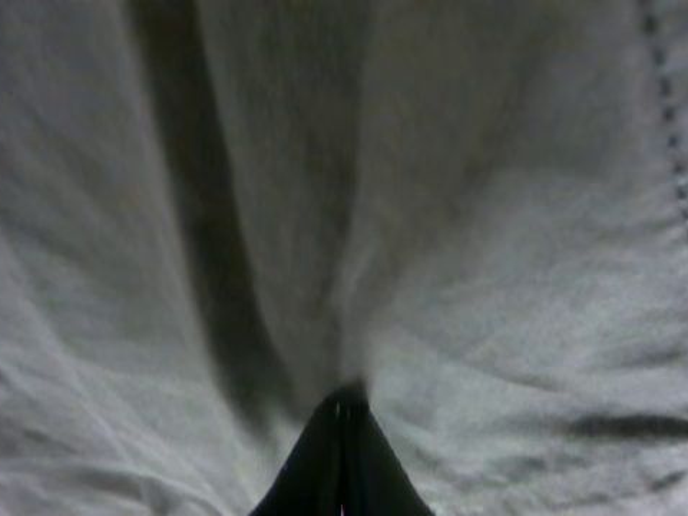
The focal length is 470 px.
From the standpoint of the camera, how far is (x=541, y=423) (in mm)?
90

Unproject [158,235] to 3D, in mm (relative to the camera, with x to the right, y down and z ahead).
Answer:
(-34, -4, 84)

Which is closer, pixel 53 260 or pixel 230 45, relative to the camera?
pixel 230 45

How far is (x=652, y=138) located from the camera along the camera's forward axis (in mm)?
61

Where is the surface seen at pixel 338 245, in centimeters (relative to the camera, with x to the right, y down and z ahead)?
(-0.1, -0.2, 7.8)

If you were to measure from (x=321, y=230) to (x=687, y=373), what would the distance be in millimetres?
66

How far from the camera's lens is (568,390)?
0.278 ft

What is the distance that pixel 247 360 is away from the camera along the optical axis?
0.097 meters

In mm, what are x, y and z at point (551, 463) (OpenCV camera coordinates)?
(43, 43, 96)

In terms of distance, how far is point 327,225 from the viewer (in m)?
0.076

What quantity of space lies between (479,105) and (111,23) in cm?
5.2

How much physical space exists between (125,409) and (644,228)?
0.374ft

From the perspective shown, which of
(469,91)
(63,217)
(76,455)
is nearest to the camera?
(469,91)

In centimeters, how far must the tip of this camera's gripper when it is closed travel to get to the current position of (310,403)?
0.8

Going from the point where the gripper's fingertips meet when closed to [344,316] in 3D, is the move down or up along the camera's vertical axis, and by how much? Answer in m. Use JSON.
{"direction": "up", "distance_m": 0.024}

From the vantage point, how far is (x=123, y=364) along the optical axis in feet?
0.342

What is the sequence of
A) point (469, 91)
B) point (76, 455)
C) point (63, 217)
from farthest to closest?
point (76, 455), point (63, 217), point (469, 91)

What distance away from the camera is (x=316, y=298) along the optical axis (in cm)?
8.5

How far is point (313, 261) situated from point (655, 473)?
0.266ft

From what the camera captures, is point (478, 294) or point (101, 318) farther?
point (101, 318)

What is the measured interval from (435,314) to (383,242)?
0.054ft

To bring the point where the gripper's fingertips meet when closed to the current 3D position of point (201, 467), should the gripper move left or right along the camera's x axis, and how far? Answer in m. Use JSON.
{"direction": "left", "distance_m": 0.036}

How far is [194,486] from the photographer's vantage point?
0.124m

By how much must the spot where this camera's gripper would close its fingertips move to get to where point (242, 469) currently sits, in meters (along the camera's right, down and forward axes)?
(-0.025, 0.019, 0.022)

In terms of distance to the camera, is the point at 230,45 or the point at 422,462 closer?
the point at 230,45

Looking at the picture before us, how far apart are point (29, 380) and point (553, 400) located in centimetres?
11.9

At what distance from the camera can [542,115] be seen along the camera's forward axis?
6.1cm
